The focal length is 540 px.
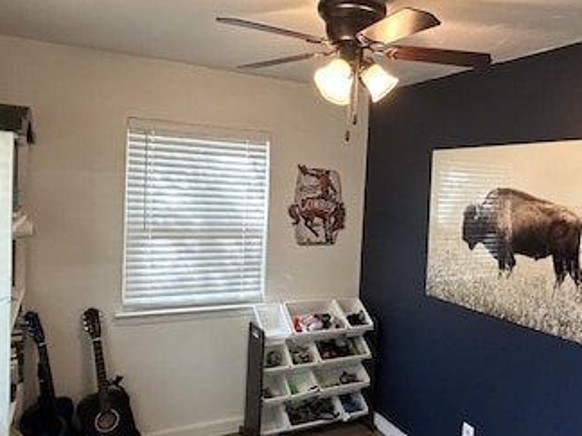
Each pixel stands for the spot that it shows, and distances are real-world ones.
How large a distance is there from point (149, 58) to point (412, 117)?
1620 millimetres

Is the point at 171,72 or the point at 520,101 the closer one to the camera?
the point at 520,101

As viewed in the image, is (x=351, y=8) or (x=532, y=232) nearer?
(x=351, y=8)

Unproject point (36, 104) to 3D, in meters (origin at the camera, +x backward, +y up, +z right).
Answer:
(-3.09, 0.60, -1.32)

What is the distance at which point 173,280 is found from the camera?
3.45 metres

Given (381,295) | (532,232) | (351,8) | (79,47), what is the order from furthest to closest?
(381,295)
(79,47)
(532,232)
(351,8)

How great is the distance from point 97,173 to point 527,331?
8.14 ft

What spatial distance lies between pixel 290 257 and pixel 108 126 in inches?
54.1

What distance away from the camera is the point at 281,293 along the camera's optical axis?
3.71 metres

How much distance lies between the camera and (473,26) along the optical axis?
7.05ft

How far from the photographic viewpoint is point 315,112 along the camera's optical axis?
3680 millimetres

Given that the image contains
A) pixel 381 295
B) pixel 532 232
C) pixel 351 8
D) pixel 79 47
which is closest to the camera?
pixel 351 8

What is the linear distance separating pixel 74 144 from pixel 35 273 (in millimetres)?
736

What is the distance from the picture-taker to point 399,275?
3.50m

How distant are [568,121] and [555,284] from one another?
76 cm

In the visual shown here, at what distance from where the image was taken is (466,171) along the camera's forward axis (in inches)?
115

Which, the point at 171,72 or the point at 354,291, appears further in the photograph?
the point at 354,291

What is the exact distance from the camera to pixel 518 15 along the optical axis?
1.99 m

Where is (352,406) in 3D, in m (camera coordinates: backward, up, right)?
(-3.71, -1.32, 0.45)

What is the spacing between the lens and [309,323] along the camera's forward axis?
361 cm

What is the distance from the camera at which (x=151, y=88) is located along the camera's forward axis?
328 centimetres

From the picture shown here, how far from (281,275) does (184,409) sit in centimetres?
104

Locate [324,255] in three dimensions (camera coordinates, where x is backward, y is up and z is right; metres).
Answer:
(-3.80, -0.27, 0.26)
